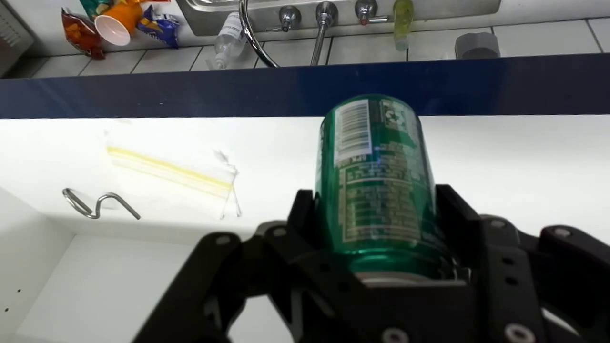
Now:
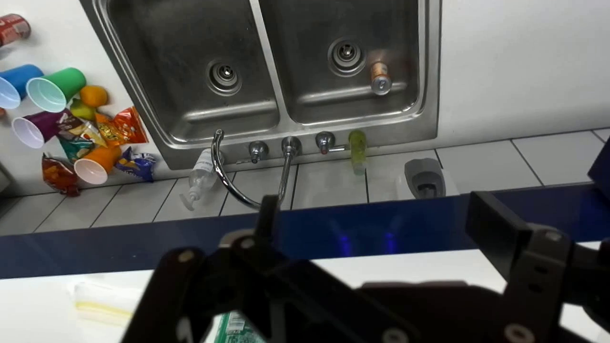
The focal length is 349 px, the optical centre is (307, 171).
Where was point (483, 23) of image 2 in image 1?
out of view
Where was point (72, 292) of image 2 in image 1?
[102, 136]
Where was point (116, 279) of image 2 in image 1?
[144, 126]
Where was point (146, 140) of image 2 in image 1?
[168, 0]
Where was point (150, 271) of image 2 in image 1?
[179, 119]
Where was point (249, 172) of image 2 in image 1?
[278, 43]
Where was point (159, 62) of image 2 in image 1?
out of view
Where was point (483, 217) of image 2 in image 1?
on the gripper
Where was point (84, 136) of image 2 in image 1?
out of view
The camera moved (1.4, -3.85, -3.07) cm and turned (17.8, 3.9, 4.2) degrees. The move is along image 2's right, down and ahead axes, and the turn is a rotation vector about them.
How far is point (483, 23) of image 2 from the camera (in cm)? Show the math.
Match in image 1: out of view, so can't triangulate
Depth ≈ 79.0 cm
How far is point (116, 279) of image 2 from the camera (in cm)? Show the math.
Match in image 1: (144, 126)
Lens distortion: small
Corrected for the turn = (144, 126) rotated by (-17.8, -3.9, -4.2) degrees = (112, 249)
Disparity in y = 249 - 279 = -30 px
Pixels from centre = 249 - 171 = 78 px
Depth = (focal length × move down - pixels from centre × move ahead) / disparity = (349 × (-3.85) - 78 × (-3.07)) / (-30) = (-1343.65 - (-239.46)) / (-30) = -1104.19 / (-30) = 36.8 cm
